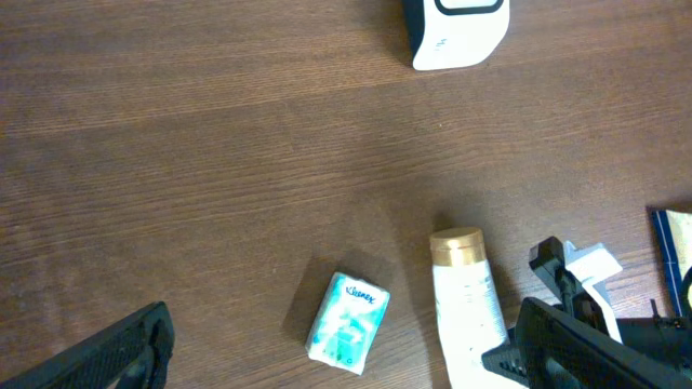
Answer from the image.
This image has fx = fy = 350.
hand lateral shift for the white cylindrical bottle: 10.8 cm to the right
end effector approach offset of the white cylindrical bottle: 15.9 cm
